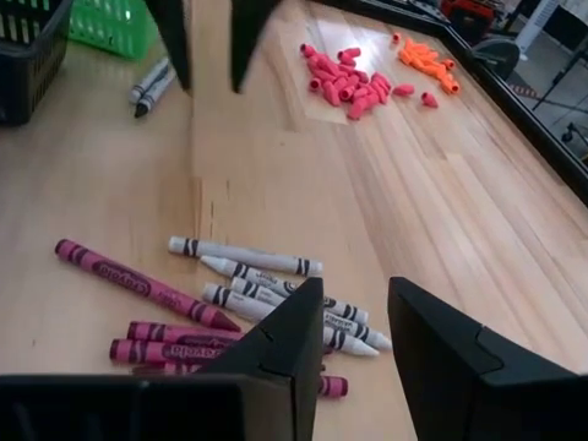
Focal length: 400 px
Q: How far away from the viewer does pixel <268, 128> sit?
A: 31.3 centimeters
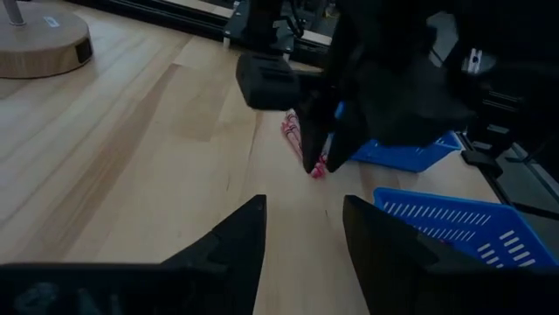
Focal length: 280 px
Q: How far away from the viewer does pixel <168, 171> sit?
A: 27.2 centimeters
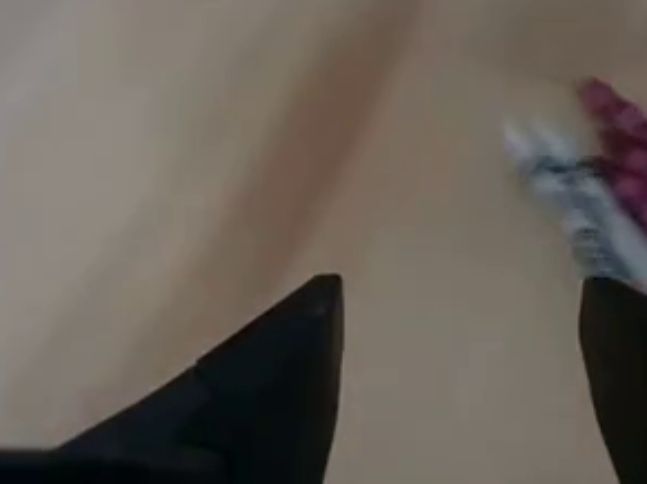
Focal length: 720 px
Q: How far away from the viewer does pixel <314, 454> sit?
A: 8.8 centimeters
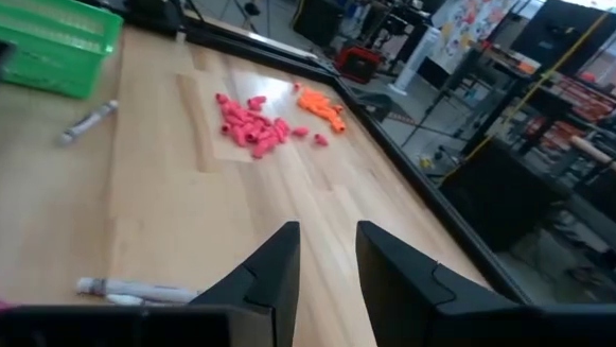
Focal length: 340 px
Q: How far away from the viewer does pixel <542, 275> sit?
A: 216.7 centimeters
